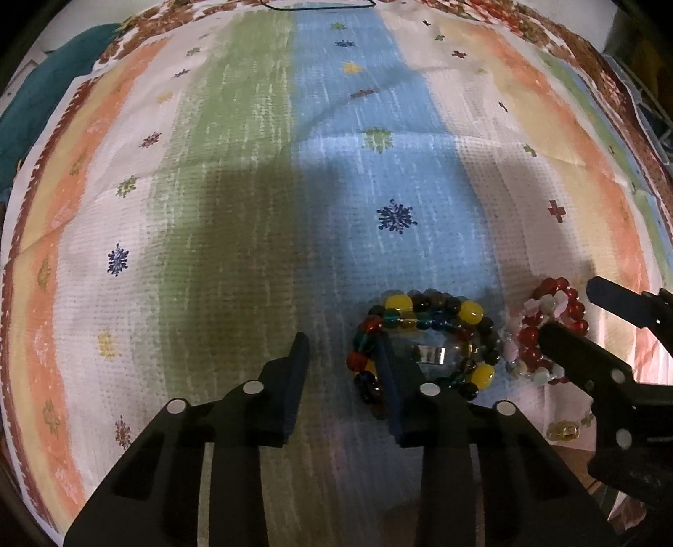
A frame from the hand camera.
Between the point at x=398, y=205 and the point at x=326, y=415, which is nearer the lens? The point at x=326, y=415.
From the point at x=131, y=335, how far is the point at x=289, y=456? About 114 mm.
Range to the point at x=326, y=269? About 135 mm.
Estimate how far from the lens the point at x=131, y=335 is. About 115 mm.
